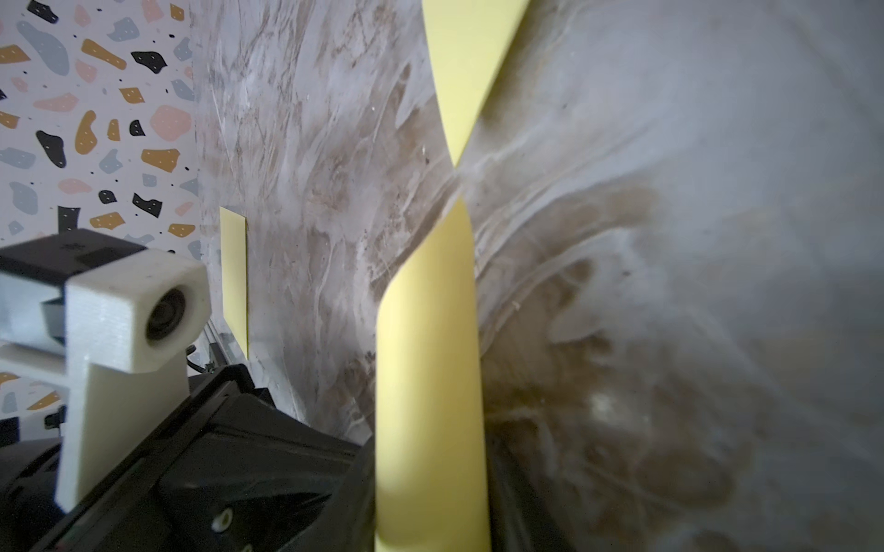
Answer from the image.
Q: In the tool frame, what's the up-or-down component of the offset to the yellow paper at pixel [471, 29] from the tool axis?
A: 0.104 m up
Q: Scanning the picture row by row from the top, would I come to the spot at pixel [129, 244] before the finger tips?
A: yes
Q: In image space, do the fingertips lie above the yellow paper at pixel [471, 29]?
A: no
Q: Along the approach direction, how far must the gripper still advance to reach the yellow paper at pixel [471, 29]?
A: 0.031 m
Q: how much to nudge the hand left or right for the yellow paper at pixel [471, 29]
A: 0.008 m right
